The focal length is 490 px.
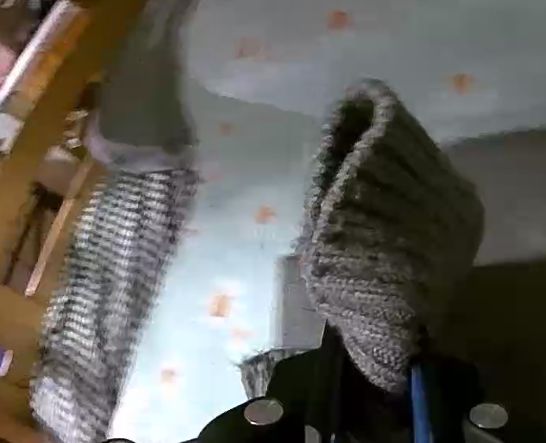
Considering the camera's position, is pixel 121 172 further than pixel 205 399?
Yes

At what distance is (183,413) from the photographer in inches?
18.45

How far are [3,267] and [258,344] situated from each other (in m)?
0.49

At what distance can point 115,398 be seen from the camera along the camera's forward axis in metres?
0.57

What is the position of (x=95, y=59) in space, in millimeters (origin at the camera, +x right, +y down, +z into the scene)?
(-329, -284, 798)

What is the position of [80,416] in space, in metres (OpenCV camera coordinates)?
(-0.278, 0.266, 0.599)

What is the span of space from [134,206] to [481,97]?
0.56 meters

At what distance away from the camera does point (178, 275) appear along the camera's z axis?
59.0 cm

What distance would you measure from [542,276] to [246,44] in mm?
408

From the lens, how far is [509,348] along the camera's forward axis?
0.857ft

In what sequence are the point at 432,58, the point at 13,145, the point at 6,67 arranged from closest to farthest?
the point at 432,58
the point at 13,145
the point at 6,67

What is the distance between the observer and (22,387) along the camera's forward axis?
715 mm

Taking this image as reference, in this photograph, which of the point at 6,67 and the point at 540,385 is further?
the point at 6,67

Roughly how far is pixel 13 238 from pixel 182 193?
303 mm

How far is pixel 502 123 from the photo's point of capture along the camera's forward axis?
327 millimetres

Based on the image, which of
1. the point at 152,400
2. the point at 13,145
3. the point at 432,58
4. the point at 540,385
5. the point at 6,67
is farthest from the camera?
the point at 6,67

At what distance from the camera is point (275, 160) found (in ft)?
1.79

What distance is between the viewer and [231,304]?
495 mm

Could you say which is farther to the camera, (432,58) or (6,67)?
(6,67)

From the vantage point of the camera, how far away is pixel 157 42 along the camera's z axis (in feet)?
2.19

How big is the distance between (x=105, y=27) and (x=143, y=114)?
252 millimetres

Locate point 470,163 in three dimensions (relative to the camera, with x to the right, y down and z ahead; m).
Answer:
(0.145, -0.044, 0.336)

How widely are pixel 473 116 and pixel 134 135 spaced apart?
1.735ft
